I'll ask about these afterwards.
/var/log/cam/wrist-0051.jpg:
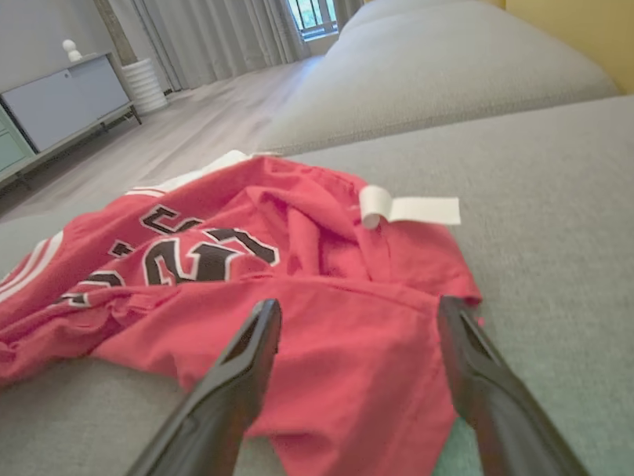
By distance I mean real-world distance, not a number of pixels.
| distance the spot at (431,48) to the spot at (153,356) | 75 centimetres |
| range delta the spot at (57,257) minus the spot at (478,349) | 21 centimetres |
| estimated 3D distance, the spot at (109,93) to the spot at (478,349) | 318 centimetres |
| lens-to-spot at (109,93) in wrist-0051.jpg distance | 276 centimetres |
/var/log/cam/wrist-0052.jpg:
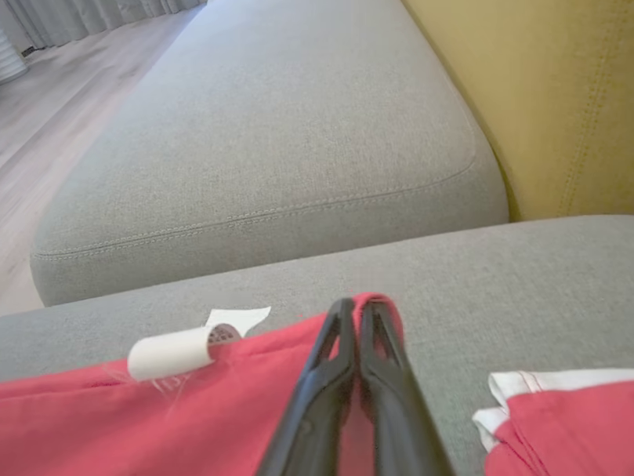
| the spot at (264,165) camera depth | 42 centimetres |
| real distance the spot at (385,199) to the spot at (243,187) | 14 centimetres |
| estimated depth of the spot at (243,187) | 41 centimetres |
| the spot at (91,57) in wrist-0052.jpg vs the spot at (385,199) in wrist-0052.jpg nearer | The spot at (385,199) in wrist-0052.jpg |
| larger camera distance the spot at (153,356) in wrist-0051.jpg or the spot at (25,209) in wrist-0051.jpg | The spot at (25,209) in wrist-0051.jpg |
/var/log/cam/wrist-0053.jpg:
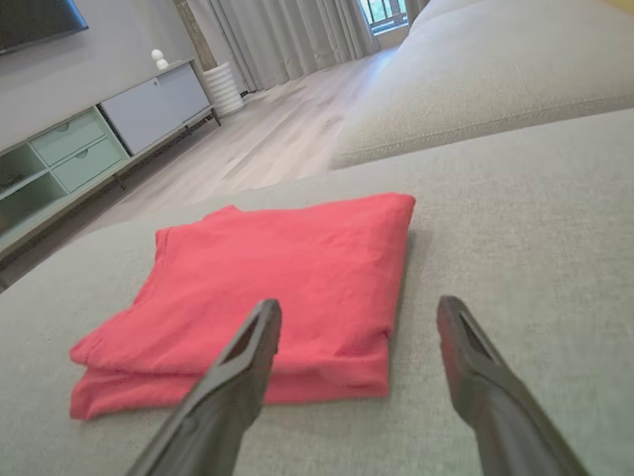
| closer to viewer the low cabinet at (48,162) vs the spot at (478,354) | The spot at (478,354) |
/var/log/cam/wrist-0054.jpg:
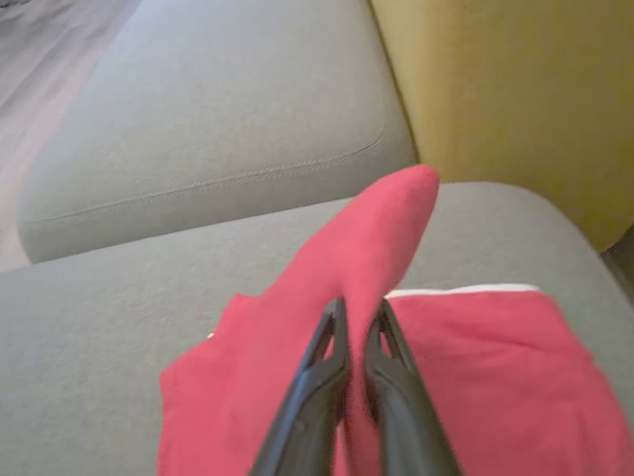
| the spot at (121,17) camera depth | 222 centimetres |
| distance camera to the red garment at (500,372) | 19 centimetres |
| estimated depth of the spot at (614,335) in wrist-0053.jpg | 15 centimetres |
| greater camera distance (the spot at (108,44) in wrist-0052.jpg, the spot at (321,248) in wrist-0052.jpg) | The spot at (108,44) in wrist-0052.jpg |
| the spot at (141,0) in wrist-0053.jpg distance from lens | 310 centimetres |
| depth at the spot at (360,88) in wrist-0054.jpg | 53 centimetres |
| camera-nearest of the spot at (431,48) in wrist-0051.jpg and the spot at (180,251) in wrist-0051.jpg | The spot at (180,251) in wrist-0051.jpg |
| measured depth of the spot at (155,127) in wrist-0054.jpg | 54 centimetres |
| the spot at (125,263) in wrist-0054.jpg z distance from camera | 37 centimetres |
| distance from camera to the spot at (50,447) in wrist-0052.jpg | 16 centimetres |
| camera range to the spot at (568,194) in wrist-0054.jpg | 44 centimetres |
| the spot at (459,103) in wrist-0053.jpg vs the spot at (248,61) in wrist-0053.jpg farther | The spot at (248,61) in wrist-0053.jpg |
